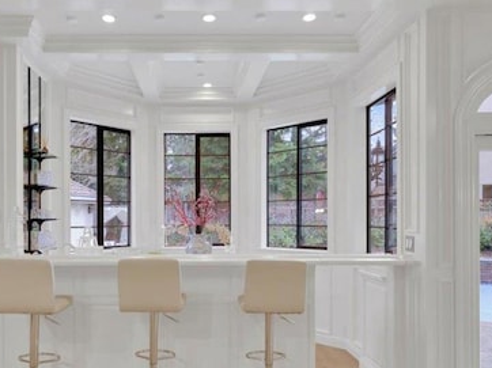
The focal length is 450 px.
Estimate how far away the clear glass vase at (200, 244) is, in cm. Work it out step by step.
Opposite edges: (185, 246), (212, 246)
Physical size ≈ 24.1 cm
Apparent size = 212 − 185 = 27 px
Depth = focal length × physical size ÷ apparent size = 450 × 24.1 ÷ 27 = 401.7 cm
